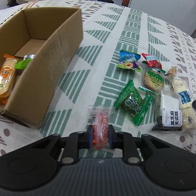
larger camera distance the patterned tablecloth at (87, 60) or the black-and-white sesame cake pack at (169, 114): patterned tablecloth
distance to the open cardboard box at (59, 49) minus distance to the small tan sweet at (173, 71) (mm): -66
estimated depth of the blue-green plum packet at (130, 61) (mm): 198
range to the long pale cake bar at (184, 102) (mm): 174
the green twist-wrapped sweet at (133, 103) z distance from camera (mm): 153
